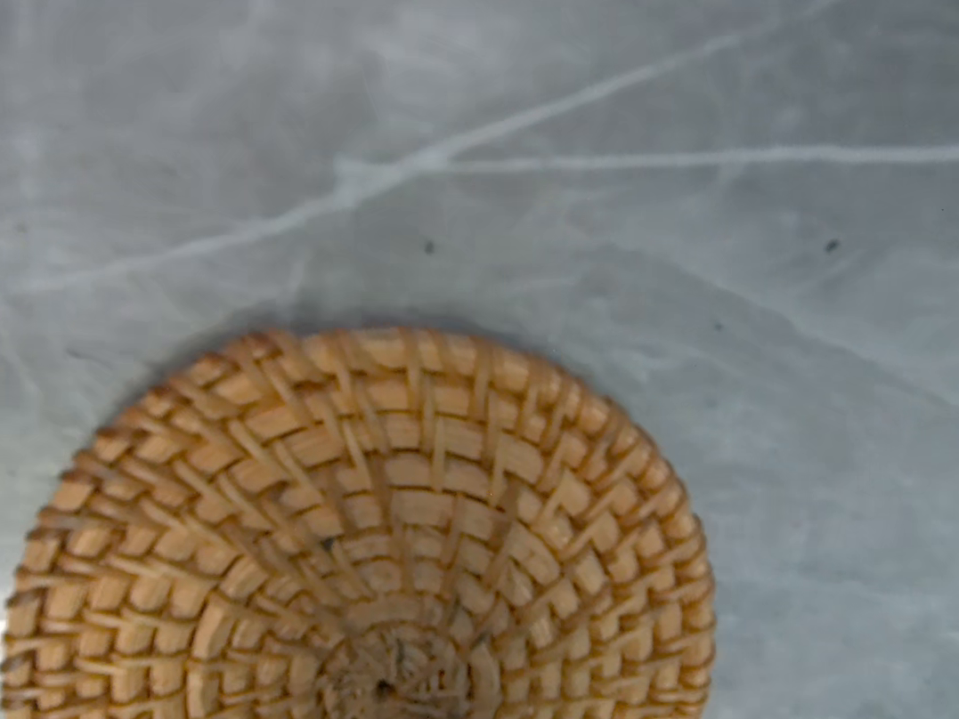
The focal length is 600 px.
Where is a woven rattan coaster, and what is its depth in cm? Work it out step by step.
Location: (334, 523)
Endpoints: (6, 632), (712, 651)
Apparent size = sqrt((712 - 6)^2 + (651 - 632)^2) = 706 px
Actual size: about 10.3 cm
Distance = focal length * actual size / apparent size = 600 * 10.3 / 706 = 8.8 cm
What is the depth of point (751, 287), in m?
0.09
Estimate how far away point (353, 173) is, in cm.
7.5
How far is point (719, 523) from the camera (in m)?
0.10
